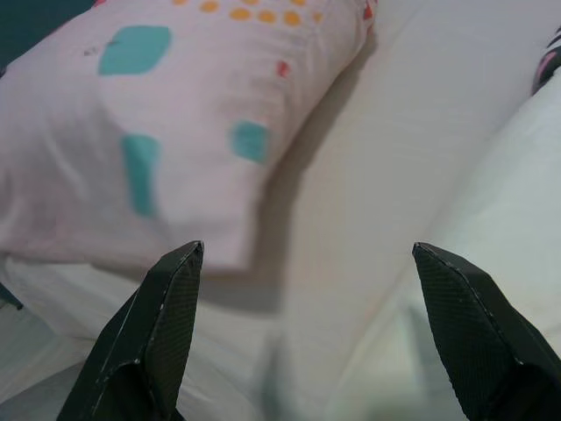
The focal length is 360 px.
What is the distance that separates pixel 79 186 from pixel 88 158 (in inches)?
1.05

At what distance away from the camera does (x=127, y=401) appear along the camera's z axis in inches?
2.63

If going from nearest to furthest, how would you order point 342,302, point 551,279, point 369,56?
point 551,279 → point 342,302 → point 369,56

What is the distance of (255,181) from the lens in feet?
0.706

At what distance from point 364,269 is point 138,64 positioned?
20.9 centimetres

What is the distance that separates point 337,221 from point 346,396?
0.133 meters

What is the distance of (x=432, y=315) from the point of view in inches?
4.01

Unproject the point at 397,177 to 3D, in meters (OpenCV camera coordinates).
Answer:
(0.101, -0.025, 0.306)

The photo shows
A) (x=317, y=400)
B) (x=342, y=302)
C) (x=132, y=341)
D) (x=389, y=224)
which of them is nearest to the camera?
(x=132, y=341)

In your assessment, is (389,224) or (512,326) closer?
(512,326)

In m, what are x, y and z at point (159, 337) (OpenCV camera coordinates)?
(-0.026, 0.027, 0.073)

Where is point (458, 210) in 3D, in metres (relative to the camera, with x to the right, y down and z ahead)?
(0.113, 0.003, 0.225)

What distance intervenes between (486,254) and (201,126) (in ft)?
0.587

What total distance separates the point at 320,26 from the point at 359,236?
189 millimetres

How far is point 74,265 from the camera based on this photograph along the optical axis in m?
0.302

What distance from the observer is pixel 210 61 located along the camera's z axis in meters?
0.245

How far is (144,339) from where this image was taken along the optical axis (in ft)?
0.227

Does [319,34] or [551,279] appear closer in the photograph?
[551,279]

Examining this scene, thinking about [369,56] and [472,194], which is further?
[369,56]

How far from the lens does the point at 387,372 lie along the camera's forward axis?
0.167 m

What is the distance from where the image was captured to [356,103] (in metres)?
0.391

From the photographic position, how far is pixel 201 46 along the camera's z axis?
0.823 ft

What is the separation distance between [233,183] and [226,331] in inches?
4.41
